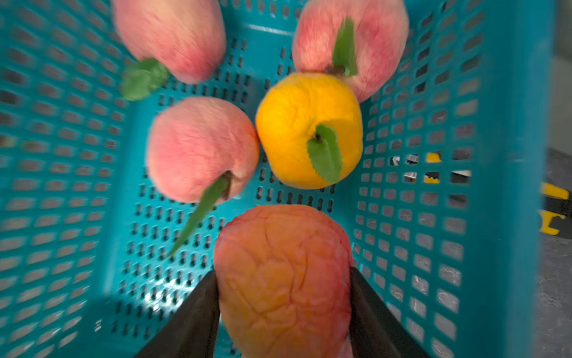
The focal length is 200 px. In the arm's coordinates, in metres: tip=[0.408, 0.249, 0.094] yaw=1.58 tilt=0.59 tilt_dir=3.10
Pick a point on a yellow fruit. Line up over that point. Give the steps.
Yellow fruit: pixel (309, 130)
Where the gripper would land: (283, 287)
Gap right in the picture ≈ 0.017 m
Gap up in the picture ≈ 0.077 m
Picture right, in the arm's axes = (cos(yaw), sin(yaw)) = (cos(1.58), sin(1.58)) = (-0.009, 1.000)
Picture up, in the arm's axes = (-sin(yaw), cos(yaw)) = (-1.000, -0.009)
Move = gap right × picture right + gap up × picture up = 0.017 × (-0.009, 1.000) + 0.077 × (-1.000, -0.009) = (-0.077, 0.016) m
New position = tip + move = (0.408, 0.249) + (-0.077, 0.016) = (0.331, 0.265) m
Distance to move = √((-0.077)² + 0.016²) = 0.079 m
Lined up to begin with (within 0.02 m)? 0.079 ≥ 0.02, so no
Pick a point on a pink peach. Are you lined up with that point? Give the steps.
Pink peach: pixel (203, 148)
Where the gripper would land: (283, 287)
Gap right in the picture ≈ -0.043 m
Gap up in the picture ≈ 0.064 m
Picture right, in the arm's axes = (cos(yaw), sin(yaw)) = (cos(1.58), sin(1.58)) = (-0.009, 1.000)
Picture up, in the arm's axes = (-sin(yaw), cos(yaw)) = (-1.000, -0.009)
Move = gap right × picture right + gap up × picture up = -0.043 × (-0.009, 1.000) + 0.064 × (-1.000, -0.009) = (-0.064, -0.044) m
New position = tip + move = (0.408, 0.249) + (-0.064, -0.044) = (0.344, 0.205) m
Distance to move = √((-0.064)² + (-0.044)²) = 0.078 m
Lined up (within 0.02 m)? 0.078 ≥ 0.02, so no
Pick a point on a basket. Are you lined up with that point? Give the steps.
Basket: pixel (510, 123)
Where the gripper would land: (283, 287)
Gap right in the picture ≈ 0.094 m
Gap up in the picture ≈ 0.067 m
Picture right, in the arm's axes = (cos(yaw), sin(yaw)) = (cos(1.58), sin(1.58)) = (-0.009, 1.000)
Picture up, in the arm's axes = (-sin(yaw), cos(yaw)) = (-1.000, -0.009)
Move = gap right × picture right + gap up × picture up = 0.094 × (-0.009, 1.000) + 0.067 × (-1.000, -0.009) = (-0.068, 0.093) m
New position = tip + move = (0.408, 0.249) + (-0.068, 0.093) = (0.340, 0.342) m
Distance to move = √((-0.068)² + 0.093²) = 0.115 m
Lined up (within 0.02 m)? 0.115 ≥ 0.02, so no
